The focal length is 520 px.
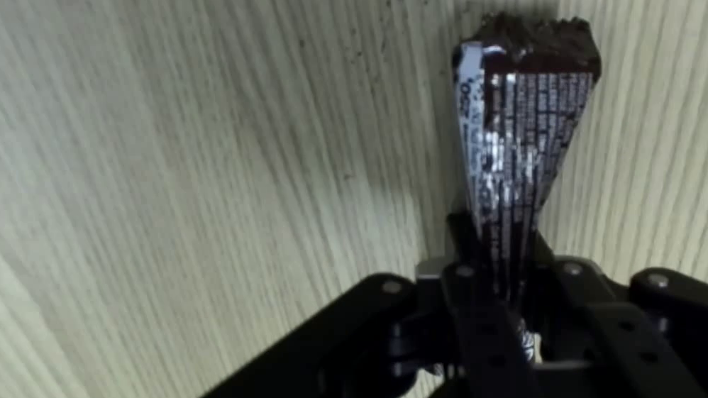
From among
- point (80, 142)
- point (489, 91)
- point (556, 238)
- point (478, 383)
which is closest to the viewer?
point (478, 383)

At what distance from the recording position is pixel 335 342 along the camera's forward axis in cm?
10.2

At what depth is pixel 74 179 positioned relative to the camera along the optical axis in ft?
0.509

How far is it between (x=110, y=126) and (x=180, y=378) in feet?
0.337

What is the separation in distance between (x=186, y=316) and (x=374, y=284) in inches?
3.58

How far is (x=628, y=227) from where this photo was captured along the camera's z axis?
168 millimetres

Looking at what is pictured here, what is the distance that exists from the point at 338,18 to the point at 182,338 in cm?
12.5

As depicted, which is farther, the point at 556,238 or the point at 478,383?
the point at 556,238

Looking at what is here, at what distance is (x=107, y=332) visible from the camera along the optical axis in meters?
0.187

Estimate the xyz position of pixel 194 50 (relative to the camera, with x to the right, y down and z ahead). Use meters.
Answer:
(-0.041, -0.038, 0.137)

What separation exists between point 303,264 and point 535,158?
8.6cm

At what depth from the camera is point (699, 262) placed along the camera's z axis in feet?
0.578

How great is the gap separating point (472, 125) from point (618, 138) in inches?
2.48

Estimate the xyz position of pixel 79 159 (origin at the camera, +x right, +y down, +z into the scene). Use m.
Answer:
(-0.076, -0.011, 0.152)

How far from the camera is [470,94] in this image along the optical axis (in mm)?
117

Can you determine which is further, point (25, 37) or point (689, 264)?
point (689, 264)

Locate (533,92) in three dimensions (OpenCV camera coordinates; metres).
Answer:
(0.040, -0.024, 0.114)

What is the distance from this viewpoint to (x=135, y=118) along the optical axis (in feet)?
0.480

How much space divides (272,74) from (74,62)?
4.9 centimetres

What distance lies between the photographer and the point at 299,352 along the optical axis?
101 millimetres

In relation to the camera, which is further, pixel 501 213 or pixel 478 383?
pixel 501 213

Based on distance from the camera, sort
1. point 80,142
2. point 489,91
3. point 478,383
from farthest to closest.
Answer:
point 80,142 > point 489,91 > point 478,383

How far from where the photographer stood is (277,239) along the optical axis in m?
0.169
